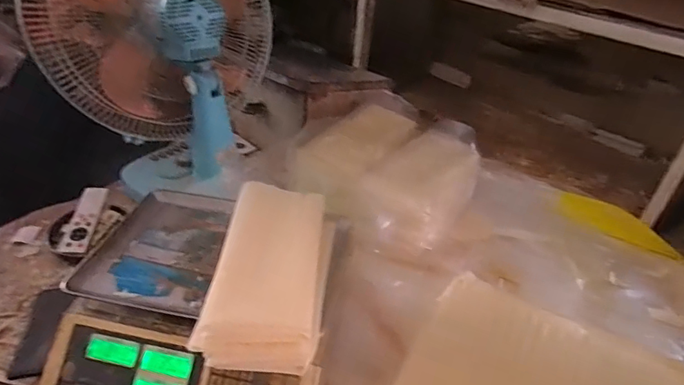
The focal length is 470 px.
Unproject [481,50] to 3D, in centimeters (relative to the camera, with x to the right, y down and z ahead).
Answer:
(44.1, -44.9, 148.3)

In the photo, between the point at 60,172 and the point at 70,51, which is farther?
the point at 60,172

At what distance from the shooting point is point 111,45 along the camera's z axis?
804 millimetres

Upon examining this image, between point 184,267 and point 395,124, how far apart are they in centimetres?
50.7

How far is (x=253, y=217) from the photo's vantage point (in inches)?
23.14

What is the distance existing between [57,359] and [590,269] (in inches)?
30.58

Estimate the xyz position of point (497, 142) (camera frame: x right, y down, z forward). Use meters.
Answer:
(0.401, -0.128, 1.205)

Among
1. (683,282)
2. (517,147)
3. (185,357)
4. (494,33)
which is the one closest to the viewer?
(185,357)

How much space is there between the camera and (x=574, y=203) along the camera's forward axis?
0.892 metres

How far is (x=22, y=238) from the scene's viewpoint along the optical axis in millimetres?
813

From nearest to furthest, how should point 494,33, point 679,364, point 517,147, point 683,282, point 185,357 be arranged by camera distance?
point 185,357 → point 679,364 → point 683,282 → point 517,147 → point 494,33

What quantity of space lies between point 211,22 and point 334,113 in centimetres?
36.1

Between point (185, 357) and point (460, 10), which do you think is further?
point (460, 10)

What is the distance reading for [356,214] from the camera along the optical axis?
799mm

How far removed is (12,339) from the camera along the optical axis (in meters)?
0.665

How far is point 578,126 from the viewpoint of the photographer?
1.290 m

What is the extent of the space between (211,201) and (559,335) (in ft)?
1.834

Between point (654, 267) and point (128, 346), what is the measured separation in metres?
0.831

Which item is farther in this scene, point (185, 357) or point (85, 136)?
point (85, 136)

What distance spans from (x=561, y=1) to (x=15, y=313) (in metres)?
1.056

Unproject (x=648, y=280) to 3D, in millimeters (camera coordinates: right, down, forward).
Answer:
(509, 146, 773)

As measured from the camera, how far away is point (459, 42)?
1495 millimetres

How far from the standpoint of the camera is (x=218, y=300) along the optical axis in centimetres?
49.1
